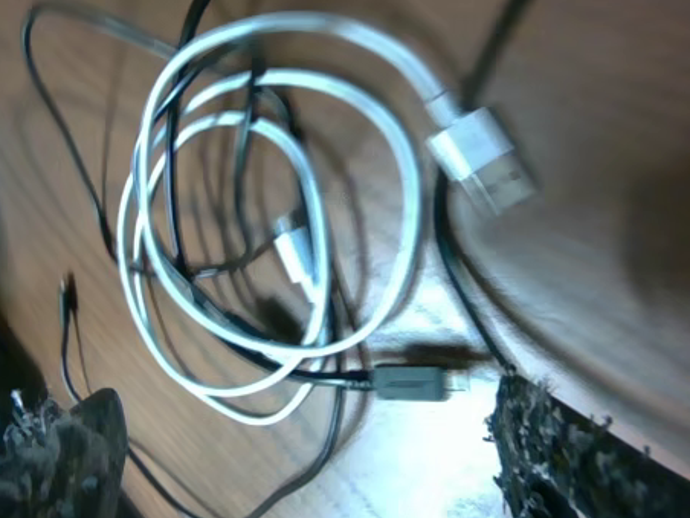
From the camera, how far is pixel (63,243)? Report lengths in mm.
260
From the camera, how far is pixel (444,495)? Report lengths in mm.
158
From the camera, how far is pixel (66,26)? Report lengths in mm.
225
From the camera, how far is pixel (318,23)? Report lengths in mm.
154
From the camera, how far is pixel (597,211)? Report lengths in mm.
124
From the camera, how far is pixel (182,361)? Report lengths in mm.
219
